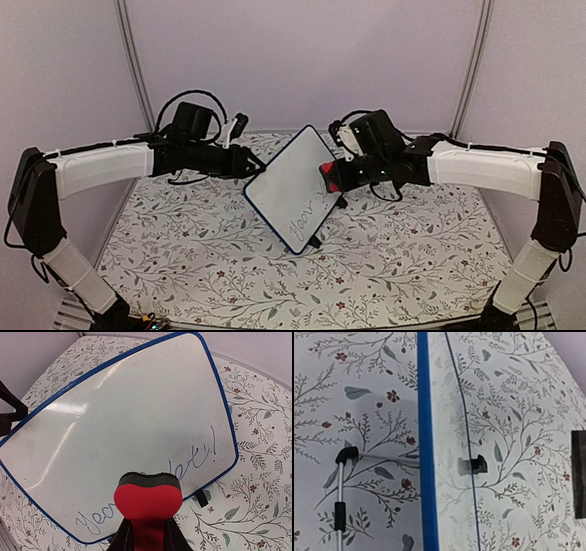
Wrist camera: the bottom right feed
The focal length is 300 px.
Prompt: depth from camera for the spot at (541, 369)
(Unit: inches)
Response: 22.9 inches

Prompt: How far off is the spot at (377, 514) from the spot at (541, 369)? (Unit: inches)
Response: 18.2 inches

Prompt: Verify: the spot at (550, 456) has smaller depth from the camera than the spot at (377, 514).
Response: no

Prompt: what is distance of the spot at (309, 469) to the camera
(Unit: inches)
Response: 10.3 inches

